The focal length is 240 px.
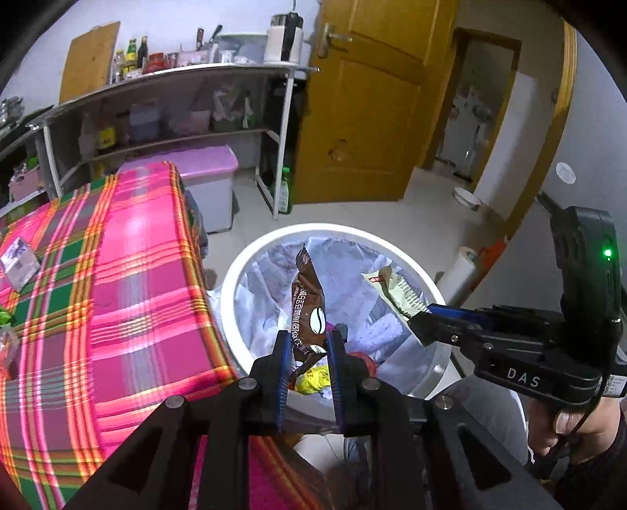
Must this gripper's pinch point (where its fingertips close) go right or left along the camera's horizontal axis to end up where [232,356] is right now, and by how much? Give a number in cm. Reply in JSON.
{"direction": "left", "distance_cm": 6.1}

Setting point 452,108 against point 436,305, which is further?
point 452,108

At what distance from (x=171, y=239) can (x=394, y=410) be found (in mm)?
240

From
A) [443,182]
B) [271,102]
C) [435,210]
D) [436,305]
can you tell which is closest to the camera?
[436,305]

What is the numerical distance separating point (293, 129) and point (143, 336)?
116.1 centimetres

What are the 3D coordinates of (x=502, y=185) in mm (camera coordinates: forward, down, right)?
(1652, -853, 1852)

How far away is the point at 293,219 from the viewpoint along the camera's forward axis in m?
1.185

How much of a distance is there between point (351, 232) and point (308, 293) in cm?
20.0

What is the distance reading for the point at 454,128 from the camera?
2.222 meters

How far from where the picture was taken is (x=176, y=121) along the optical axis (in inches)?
32.74

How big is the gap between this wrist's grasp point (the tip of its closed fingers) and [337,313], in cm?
24.1

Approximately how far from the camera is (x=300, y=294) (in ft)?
0.455

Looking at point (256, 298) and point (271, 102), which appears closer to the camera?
point (256, 298)

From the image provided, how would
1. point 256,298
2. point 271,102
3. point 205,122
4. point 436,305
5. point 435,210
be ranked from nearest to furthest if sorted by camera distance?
point 436,305 → point 256,298 → point 205,122 → point 271,102 → point 435,210

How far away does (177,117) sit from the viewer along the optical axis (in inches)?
32.65

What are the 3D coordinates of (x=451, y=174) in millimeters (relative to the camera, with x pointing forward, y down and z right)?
(2636, -1335, 1892)

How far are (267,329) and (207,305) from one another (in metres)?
0.174

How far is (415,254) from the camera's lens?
1167 mm

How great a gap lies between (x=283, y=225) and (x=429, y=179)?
74.83 inches

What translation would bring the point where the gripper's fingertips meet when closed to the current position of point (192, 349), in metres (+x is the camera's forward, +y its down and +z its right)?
(0.014, 0.016, -0.080)

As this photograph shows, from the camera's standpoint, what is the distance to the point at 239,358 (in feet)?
0.561

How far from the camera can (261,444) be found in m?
0.111

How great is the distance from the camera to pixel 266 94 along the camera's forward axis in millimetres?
996

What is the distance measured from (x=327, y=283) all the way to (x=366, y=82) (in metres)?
1.107

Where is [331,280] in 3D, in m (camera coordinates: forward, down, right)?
(0.352, 0.009, 0.031)

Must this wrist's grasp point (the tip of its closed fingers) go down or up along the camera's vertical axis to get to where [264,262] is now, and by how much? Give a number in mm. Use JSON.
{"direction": "up", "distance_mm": 49}

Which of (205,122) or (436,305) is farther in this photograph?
(205,122)
